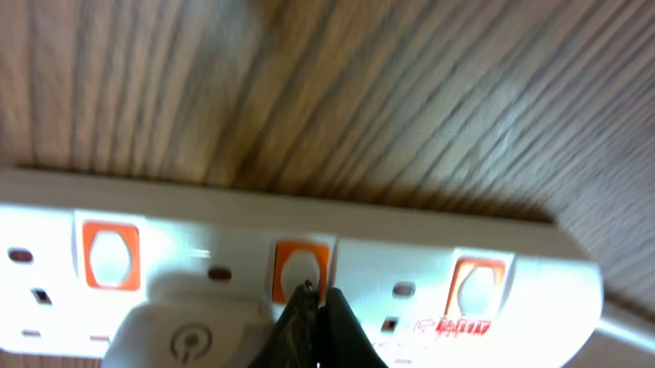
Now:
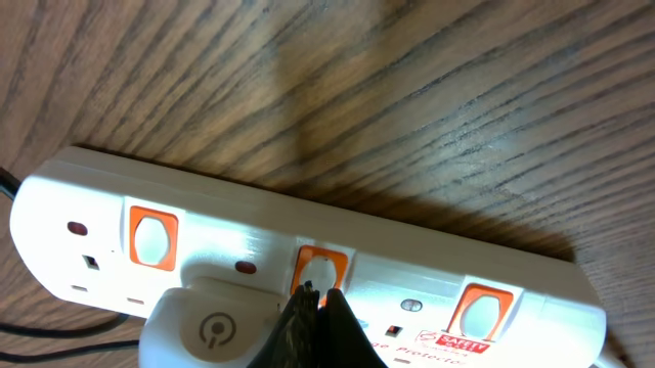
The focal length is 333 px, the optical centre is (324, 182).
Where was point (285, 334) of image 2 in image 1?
on the gripper
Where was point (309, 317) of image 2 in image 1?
on the gripper
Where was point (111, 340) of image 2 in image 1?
out of view
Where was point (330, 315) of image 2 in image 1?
on the gripper
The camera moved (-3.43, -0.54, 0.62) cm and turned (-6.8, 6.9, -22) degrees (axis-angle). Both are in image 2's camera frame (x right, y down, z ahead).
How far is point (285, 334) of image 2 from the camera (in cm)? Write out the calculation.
Same point in image 1: it moves with the camera, so can't triangulate
Estimated depth ≈ 6.5 cm
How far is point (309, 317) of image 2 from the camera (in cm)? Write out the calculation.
Same point in image 1: it moves with the camera, so can't triangulate
Estimated depth ≈ 7.3 cm
